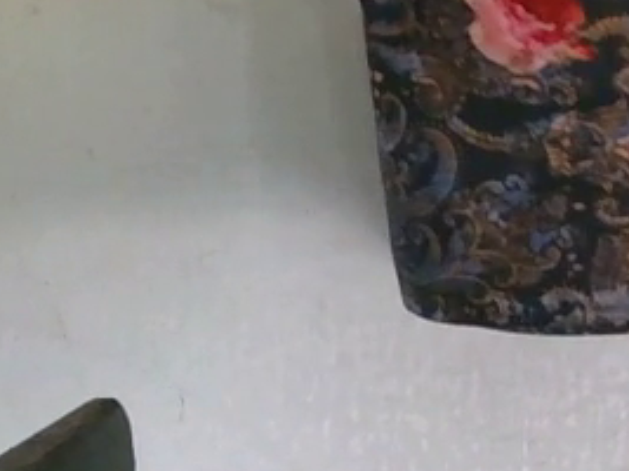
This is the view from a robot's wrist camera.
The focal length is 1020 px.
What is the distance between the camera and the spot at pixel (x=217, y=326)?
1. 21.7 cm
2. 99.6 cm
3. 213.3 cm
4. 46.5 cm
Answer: 1.
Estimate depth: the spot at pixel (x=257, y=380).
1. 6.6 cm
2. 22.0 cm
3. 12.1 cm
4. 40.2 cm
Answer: 2.
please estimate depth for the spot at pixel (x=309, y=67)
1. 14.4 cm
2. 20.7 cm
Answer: 2.
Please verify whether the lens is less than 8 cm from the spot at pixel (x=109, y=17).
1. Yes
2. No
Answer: 2.
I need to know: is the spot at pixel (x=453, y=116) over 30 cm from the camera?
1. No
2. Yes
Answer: 1.
